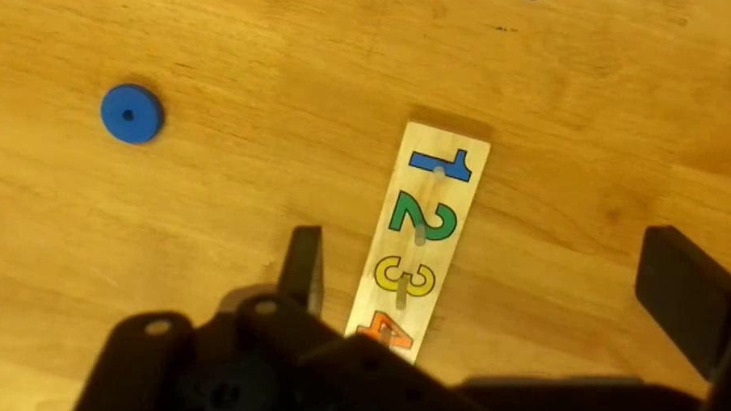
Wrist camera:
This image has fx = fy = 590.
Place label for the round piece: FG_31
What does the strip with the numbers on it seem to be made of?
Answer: It seems to be made of light-coloured wood.
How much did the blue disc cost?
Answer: The photo doesn't show what it cost, so I can't tell.
I want to know how far the surface at (707, 18) is from the camera. Answer in mm.
Answer: approx. 339 mm
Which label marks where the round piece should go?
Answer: The round piece should go to FG_31.
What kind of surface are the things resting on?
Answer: They are resting on a wooden surface with visible grain, probably a tabletop.
In this picture, how far from the camera is the spot at (397, 249) in mm?
Answer: approx. 411 mm
